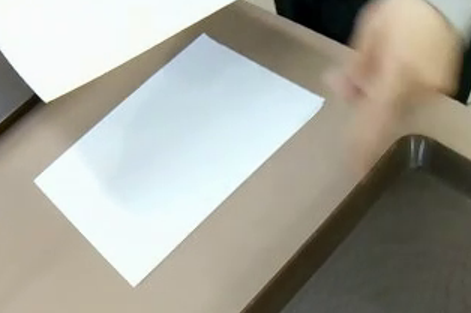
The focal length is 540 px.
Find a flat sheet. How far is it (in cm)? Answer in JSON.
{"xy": [180, 150], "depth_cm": 61.6}
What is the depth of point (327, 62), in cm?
65.6
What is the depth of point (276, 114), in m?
0.622
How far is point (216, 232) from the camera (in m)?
0.549
